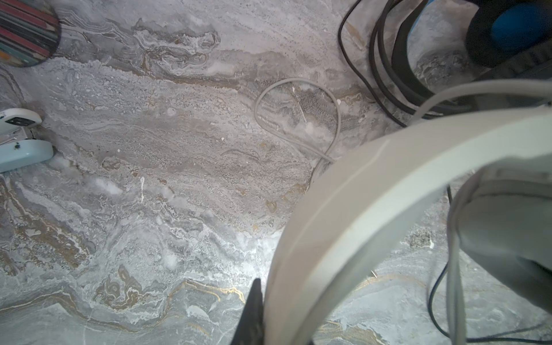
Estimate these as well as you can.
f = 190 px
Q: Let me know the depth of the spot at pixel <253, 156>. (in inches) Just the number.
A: 9.9
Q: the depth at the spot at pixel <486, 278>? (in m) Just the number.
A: 0.277
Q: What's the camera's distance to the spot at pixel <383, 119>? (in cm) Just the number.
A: 26.7
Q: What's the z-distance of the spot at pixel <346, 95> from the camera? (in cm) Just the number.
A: 26.3
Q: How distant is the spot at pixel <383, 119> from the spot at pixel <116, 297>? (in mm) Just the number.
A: 402
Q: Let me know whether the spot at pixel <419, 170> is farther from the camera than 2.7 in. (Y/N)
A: N.
